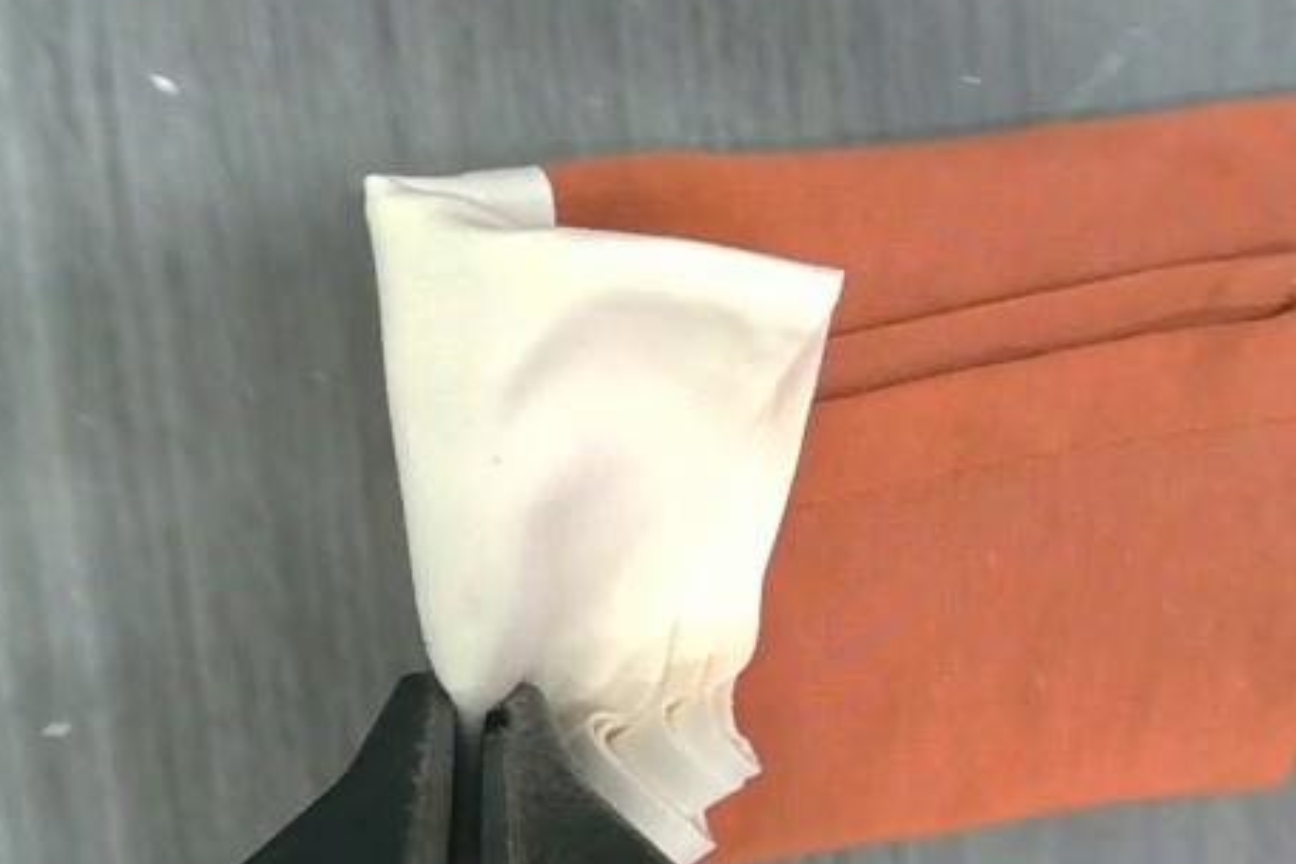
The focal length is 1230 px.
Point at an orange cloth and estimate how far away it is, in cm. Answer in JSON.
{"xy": [1251, 501], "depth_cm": 18.0}
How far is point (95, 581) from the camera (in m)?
0.145
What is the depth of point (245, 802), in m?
0.152
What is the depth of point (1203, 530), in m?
0.178
